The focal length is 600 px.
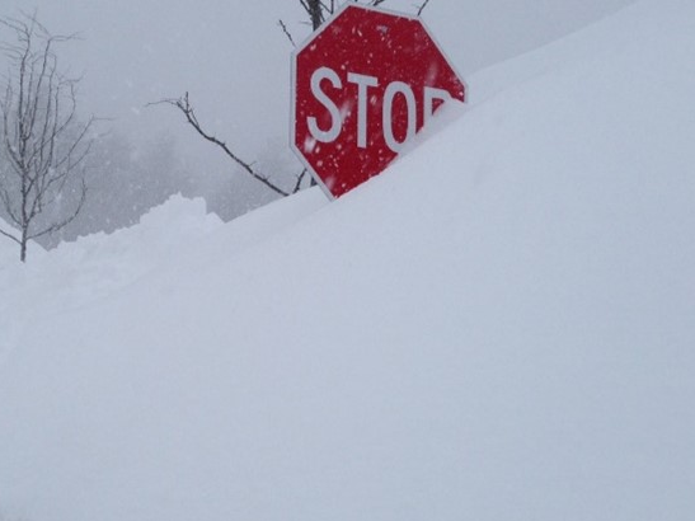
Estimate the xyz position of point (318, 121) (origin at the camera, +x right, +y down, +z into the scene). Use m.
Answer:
(-0.13, -0.64, 2.74)

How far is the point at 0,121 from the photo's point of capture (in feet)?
94.5

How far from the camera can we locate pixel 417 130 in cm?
311

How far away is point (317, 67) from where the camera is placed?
2.72 meters

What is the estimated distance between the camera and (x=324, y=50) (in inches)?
108

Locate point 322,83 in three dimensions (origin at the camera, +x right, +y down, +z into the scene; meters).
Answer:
(-0.12, -0.81, 2.74)

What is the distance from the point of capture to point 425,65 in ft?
9.97

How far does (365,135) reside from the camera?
9.48 ft

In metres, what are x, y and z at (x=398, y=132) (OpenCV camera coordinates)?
(0.25, -0.64, 3.04)

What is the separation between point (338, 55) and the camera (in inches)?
109

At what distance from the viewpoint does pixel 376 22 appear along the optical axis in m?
2.88

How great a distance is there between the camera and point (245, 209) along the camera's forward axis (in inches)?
1631

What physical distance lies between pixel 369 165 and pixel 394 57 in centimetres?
54
